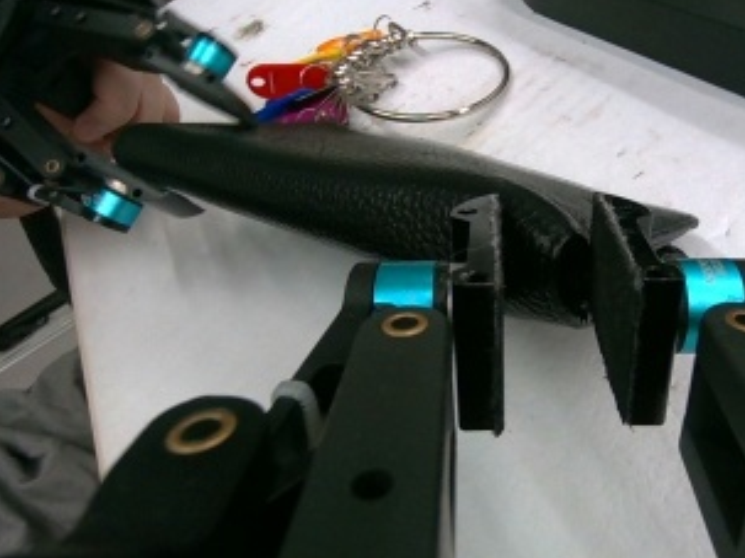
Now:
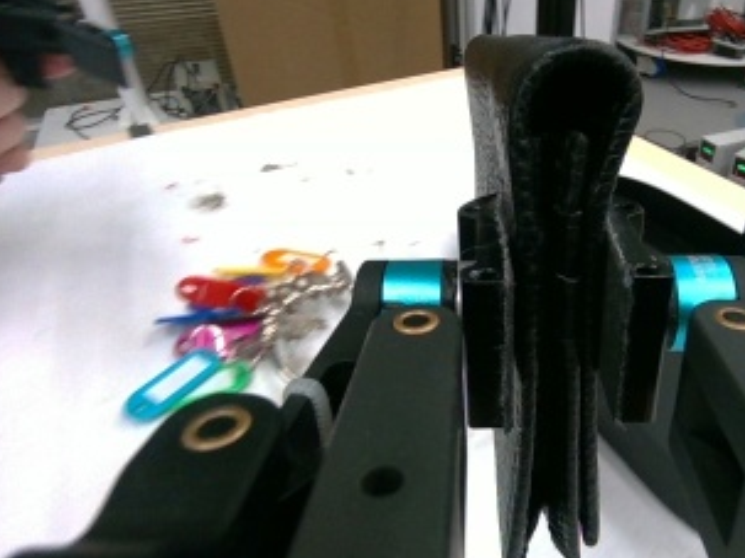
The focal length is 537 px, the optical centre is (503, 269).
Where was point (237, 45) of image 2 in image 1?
out of view
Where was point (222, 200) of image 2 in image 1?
[262, 24]
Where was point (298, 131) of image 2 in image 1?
out of view
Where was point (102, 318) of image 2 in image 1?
hidden
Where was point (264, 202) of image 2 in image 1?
[300, 11]
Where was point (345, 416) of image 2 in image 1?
on the gripper
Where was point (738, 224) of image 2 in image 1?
out of view
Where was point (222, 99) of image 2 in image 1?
hidden
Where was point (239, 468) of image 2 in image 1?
on the gripper
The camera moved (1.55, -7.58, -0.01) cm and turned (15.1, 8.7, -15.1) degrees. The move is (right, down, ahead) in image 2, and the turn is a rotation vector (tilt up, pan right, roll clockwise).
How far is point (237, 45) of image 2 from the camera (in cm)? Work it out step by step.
In image 1: out of view, so can't triangulate
Depth: about 168.2 cm
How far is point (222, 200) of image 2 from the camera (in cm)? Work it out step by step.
In image 1: (262, 24)
Lens distortion: small
Corrected for the turn = (262, 24) rotated by (-15.1, -8.7, 15.1) degrees = (241, 106)
Parallax in y = 106 - 200 = -94 px
Pixels from centre = 106 - 269 = -163 px
Depth = (focal length * move down - pixels from centre * move ahead) / parallax = (537 * (-7.58) - (-163) * (-0.01)) / (-94) = (-4070.46 - 1.63) / (-94) = -4072.09 / (-94) = 43.3 cm
